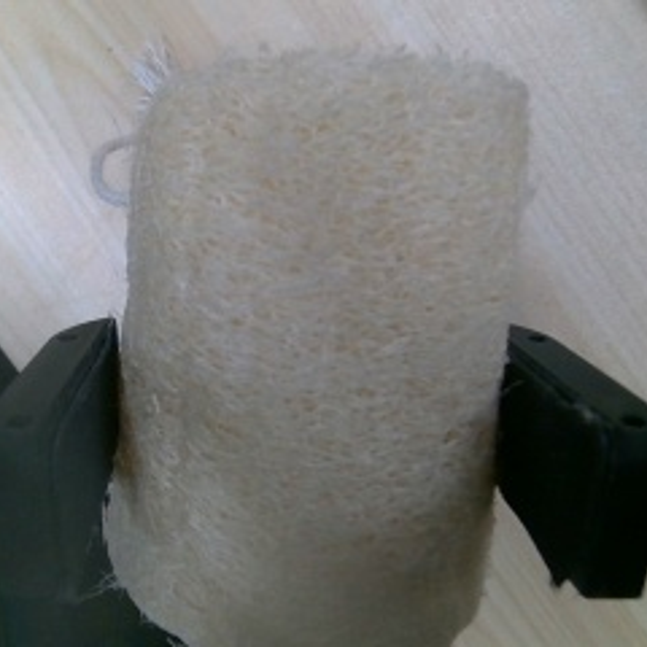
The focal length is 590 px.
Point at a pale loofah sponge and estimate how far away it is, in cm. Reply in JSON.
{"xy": [311, 335], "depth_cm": 7.1}
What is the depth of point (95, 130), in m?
0.156
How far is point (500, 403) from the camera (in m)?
0.088
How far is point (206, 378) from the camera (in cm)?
7.5
